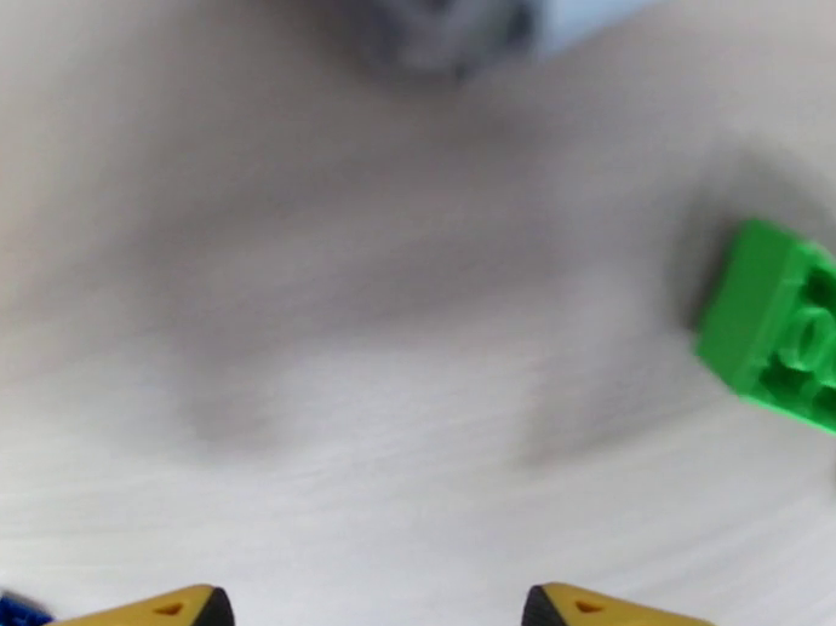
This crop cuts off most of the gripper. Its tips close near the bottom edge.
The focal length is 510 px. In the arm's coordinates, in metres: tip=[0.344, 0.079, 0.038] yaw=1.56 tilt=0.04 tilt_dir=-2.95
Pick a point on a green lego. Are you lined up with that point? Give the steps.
Green lego: pixel (796, 333)
Spot straight below the gripper: (396, 528)
Offset right in the picture: about 0.074 m
Offset up in the picture: about 0.058 m
Picture right, in the arm's axes = (cos(yaw), sin(yaw)) = (cos(1.56), sin(1.56)) = (0.011, 1.000)
Picture up, in the arm's axes = (-sin(yaw), cos(yaw)) = (-1.000, 0.011)
Move = offset right * picture right + offset up * picture up = 0.074 * (0.011, 1.000) + 0.058 * (-1.000, 0.011) = (-0.057, 0.075) m
Goal = tip + move = (0.344, 0.079) + (-0.057, 0.075) = (0.287, 0.154) m
Length of the move = sqrt((-0.057)^2 + 0.075^2) = 0.094 m
Lined up (within 0.02 m)? 0.094 >= 0.02, so no
